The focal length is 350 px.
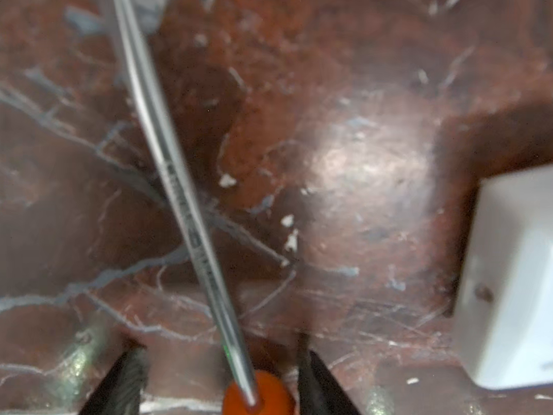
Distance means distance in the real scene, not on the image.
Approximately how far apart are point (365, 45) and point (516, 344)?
0.061 meters

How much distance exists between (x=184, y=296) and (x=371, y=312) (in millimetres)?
47

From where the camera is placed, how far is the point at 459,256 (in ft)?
0.283

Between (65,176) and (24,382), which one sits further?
(24,382)

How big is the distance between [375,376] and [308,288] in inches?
1.85

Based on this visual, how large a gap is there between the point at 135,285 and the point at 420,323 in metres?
0.073

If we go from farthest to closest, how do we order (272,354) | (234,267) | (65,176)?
1. (272,354)
2. (234,267)
3. (65,176)

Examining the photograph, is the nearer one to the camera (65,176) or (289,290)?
(65,176)

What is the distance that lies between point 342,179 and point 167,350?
6.4cm

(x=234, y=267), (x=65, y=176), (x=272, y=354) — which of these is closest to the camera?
(x=65, y=176)

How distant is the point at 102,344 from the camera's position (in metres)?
0.088

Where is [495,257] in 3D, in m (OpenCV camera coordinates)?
(0.038, 0.008, 0.071)

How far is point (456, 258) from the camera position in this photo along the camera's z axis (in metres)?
0.087

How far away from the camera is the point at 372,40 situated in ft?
0.174

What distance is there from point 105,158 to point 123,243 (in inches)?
0.77

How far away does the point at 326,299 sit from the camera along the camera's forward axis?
0.089 m

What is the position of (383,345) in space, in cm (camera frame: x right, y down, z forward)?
(2.8, 3.5, 10.5)

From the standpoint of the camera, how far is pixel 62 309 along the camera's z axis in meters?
0.078

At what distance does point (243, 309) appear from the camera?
0.087 meters

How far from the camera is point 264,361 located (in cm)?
10.3

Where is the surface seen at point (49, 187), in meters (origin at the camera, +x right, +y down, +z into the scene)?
(-0.042, -0.003, 0.058)

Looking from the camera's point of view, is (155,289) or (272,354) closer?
(155,289)

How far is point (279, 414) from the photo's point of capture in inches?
3.75
